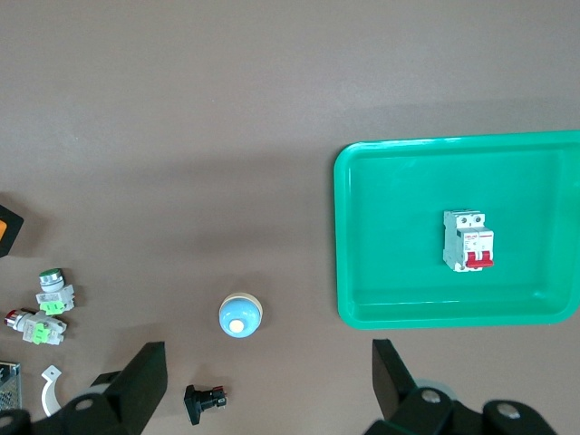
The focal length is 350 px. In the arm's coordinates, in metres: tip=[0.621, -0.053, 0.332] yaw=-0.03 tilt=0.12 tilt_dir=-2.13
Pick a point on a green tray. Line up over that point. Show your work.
Green tray: pixel (395, 186)
Where the gripper would land: (296, 208)
Gap right in the image ≈ 0.136 m
Gap up in the image ≈ 0.030 m
Image right, in the arm's axes = (cos(yaw), sin(yaw)) = (cos(-0.03), sin(-0.03)) = (1.000, -0.030)
Image up, in the arm's axes = (-sin(yaw), cos(yaw)) = (0.030, 1.000)
Move = gap right · image right + gap up · image up = 0.136 · (1.000, -0.030) + 0.030 · (0.030, 1.000) = (0.137, 0.026) m
Goal = tip + move = (0.621, -0.053) + (0.137, 0.026) = (0.758, -0.027) m
Length of the move = √(0.137² + 0.026²) = 0.139 m
Lined up before the move (within 0.02 m)? 0.139 ≥ 0.02, so no
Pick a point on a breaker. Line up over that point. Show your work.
Breaker: pixel (468, 253)
Where the gripper would land: (296, 208)
Gap right in the image ≈ 0.213 m
Gap up in the image ≈ -0.045 m
Image right, in the arm's axes = (cos(yaw), sin(yaw)) = (cos(-0.03), sin(-0.03)) = (1.000, -0.030)
Image up, in the arm's axes = (-sin(yaw), cos(yaw)) = (0.030, 1.000)
Move = gap right · image right + gap up · image up = 0.213 · (1.000, -0.030) + (-0.045) · (0.030, 1.000) = (0.212, -0.051) m
Goal = tip + move = (0.621, -0.053) + (0.212, -0.051) = (0.833, -0.104) m
Length of the move = √(0.212² + (-0.051)²) = 0.218 m
Lined up before the move (within 0.02 m)? 0.218 ≥ 0.02, so no
